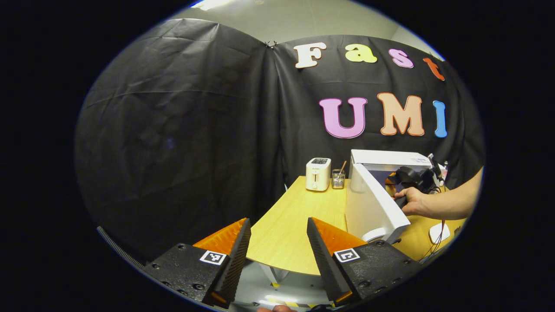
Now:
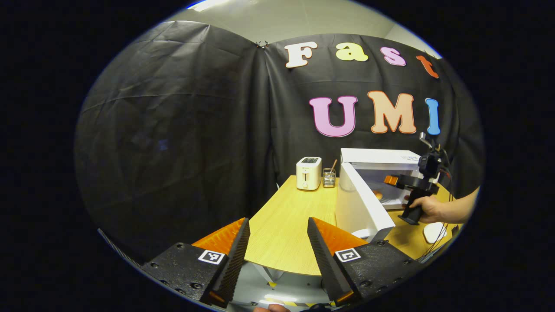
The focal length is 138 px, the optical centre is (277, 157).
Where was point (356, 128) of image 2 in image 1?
[366, 129]
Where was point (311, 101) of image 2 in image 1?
[321, 102]
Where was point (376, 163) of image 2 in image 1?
[387, 164]
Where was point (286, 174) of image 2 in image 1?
[295, 175]
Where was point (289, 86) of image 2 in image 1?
[299, 86]
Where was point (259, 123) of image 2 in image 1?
[269, 123]
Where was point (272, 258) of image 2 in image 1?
[280, 258]
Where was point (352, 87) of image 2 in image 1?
[362, 88]
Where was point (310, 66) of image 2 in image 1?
[320, 66]
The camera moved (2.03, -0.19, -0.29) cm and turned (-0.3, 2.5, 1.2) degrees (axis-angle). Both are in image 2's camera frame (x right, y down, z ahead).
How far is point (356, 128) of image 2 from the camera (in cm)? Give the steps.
Match in image 1: (366, 129)
Lens distortion: too large to triangulate
Depth by eye: about 72.5 cm
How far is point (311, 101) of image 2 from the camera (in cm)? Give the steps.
Match in image 1: (321, 102)
Lens distortion: too large to triangulate
Depth by eye: about 81.2 cm
